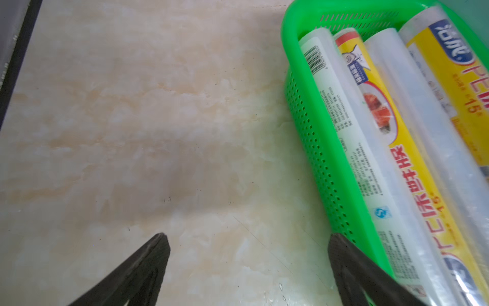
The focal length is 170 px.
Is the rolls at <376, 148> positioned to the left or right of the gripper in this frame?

right

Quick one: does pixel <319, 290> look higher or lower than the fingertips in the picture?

lower

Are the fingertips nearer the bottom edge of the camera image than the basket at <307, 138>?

yes

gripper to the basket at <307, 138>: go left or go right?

right

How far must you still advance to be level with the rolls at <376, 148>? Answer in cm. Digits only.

7.0

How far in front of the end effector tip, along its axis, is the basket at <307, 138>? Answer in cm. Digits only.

11.9

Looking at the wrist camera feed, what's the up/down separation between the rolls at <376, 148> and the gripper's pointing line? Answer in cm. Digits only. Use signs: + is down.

-1.9

